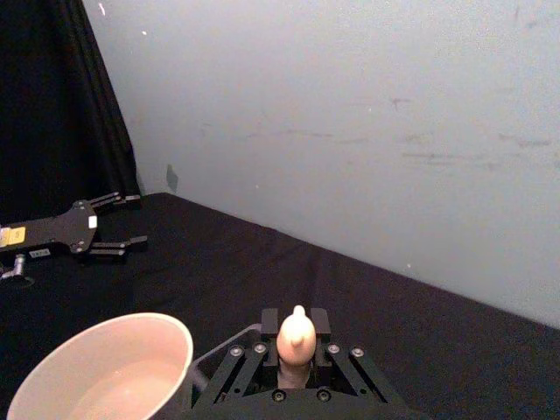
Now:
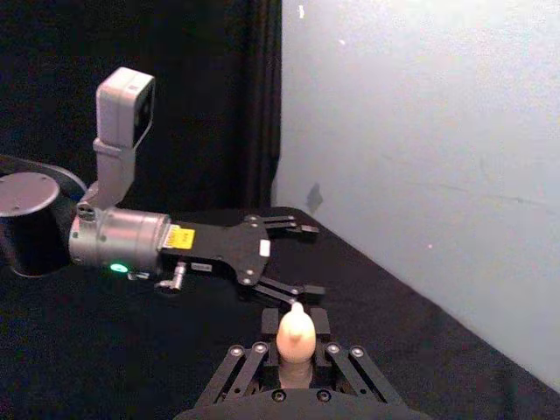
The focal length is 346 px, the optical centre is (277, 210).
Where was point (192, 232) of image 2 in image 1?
[23, 228]
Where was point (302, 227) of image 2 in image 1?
[126, 198]
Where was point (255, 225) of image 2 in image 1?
[82, 207]
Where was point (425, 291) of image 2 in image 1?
[265, 223]
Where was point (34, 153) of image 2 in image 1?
out of view
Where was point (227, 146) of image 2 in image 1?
[75, 153]
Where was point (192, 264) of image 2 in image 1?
[31, 253]
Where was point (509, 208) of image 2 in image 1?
[287, 139]
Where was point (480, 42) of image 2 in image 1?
[232, 16]
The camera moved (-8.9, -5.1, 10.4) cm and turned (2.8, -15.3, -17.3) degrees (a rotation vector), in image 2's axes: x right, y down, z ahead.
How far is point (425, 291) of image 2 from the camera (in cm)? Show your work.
Match in image 1: (265, 223)
Lens distortion: small
Corrected for the turn = (265, 223) rotated by (-2.8, 15.3, 17.3) degrees = (351, 250)
Parallax in x = 351 - 425 = -74 px
Pixels from centre = 351 - 277 = 74 px
Depth = (focal length * move right - pixels from centre * move ahead) / parallax = (346 * (-8.9) - 74 * 10.4) / (-74) = (-3079.4 - 769.6) / (-74) = -3849 / (-74) = 52.0 cm
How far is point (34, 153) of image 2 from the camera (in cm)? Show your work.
Match in image 1: out of view, so can't triangulate
Estimated depth ~ 77.7 cm
